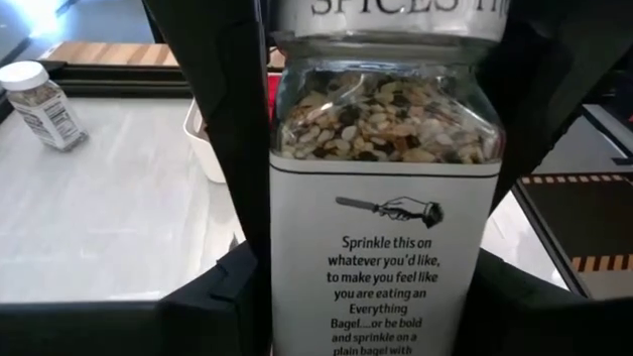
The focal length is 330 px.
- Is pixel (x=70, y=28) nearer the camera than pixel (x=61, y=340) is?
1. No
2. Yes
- 1. No
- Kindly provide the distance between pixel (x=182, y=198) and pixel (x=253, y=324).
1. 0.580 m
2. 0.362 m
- 2. 0.362 m
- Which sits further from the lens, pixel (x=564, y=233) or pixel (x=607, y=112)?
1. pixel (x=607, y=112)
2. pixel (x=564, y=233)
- 1. pixel (x=607, y=112)
